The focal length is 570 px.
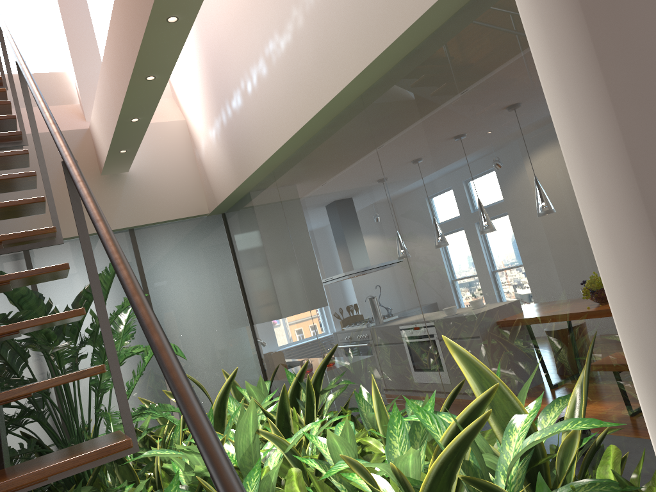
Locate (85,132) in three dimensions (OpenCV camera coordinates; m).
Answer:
(-1.87, -0.87, 4.39)

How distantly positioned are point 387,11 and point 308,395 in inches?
70.2

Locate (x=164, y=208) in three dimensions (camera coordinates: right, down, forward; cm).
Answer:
(-131, -30, 455)

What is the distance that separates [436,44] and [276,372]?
287 centimetres

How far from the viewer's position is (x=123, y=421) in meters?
1.31

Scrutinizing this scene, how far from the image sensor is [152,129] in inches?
182

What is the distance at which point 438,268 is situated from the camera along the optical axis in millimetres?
2510

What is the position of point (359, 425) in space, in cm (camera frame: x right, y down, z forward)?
(17, 96, 303)

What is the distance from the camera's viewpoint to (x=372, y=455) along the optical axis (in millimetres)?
2331

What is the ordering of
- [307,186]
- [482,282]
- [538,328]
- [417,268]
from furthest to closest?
[307,186] > [417,268] > [482,282] > [538,328]

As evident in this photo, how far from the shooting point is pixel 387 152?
2.67 meters

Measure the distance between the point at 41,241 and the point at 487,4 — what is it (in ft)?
5.88

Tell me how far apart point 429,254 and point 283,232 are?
152cm

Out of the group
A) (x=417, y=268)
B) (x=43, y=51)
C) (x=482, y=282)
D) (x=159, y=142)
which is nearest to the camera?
(x=482, y=282)

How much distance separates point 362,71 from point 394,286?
1.04 meters

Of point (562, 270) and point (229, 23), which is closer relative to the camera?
point (562, 270)

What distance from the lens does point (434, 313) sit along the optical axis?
8.53ft

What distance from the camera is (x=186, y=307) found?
4.56 meters

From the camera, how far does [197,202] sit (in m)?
4.69

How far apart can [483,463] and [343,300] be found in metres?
1.90

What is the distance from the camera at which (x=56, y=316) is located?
61.7 inches

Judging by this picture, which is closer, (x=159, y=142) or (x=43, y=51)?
(x=159, y=142)

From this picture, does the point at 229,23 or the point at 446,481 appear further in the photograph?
the point at 229,23
